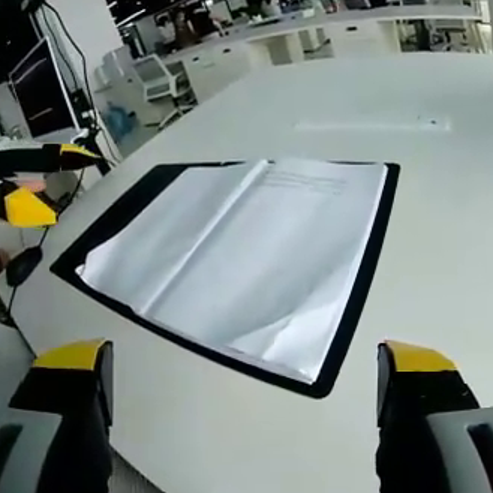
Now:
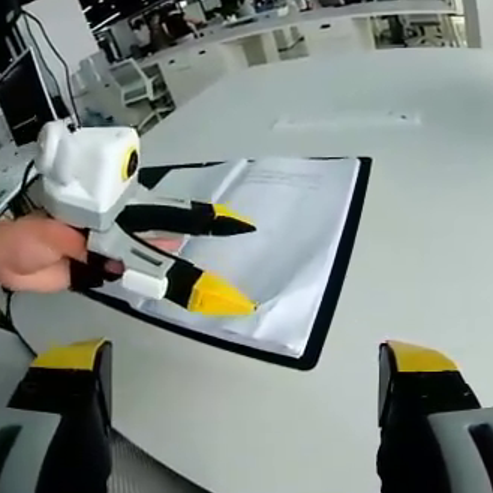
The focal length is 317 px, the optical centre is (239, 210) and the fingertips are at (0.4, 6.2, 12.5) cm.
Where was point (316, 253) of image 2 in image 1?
[337, 268]
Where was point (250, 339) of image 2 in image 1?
[260, 360]
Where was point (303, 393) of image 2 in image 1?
[315, 422]
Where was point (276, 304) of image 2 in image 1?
[289, 324]
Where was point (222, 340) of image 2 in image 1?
[229, 358]
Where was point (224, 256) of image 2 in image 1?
[237, 264]
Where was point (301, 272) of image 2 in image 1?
[319, 288]
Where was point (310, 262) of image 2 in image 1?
[330, 278]
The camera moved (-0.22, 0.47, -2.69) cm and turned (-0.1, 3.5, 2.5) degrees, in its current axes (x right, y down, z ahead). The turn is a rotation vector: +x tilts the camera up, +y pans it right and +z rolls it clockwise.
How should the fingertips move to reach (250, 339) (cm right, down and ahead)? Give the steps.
In image 1: (260, 360)
Lens distortion: too large to triangulate
Depth ≈ 25.6 cm
Right of the camera ≈ 1.0 cm
Down from the camera ≈ 11.1 cm
From the fingertips = (right, down, depth) − fingertips = (1.0, 11.1, 25.6) − (0.4, 6.2, 12.5) = (0.6, 4.9, 13.1) cm
Between the fingers? no
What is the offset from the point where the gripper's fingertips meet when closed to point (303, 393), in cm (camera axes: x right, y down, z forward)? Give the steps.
In image 1: (315, 422)
Lens distortion: too large to triangulate
Depth ≈ 21.4 cm
Right of the camera ≈ 5.0 cm
Down from the camera ≈ 14.3 cm
From the fingertips = (right, down, depth) − fingertips = (5.0, 14.3, 21.4) − (0.4, 6.2, 12.5) = (4.6, 8.1, 8.9) cm
Between the fingers? no
